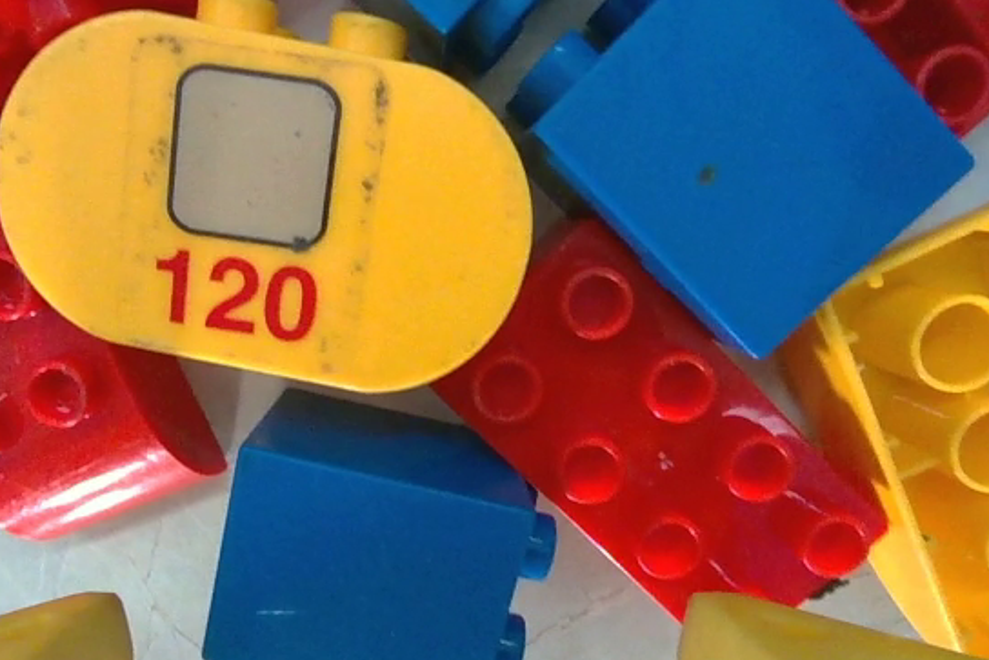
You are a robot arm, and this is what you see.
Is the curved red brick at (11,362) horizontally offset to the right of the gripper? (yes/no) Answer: No.
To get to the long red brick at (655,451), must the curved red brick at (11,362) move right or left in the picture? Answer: Right.
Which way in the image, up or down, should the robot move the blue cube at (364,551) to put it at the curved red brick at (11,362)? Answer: Up.
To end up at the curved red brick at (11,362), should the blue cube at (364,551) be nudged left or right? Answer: Left.
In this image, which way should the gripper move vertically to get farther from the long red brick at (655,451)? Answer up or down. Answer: Down.
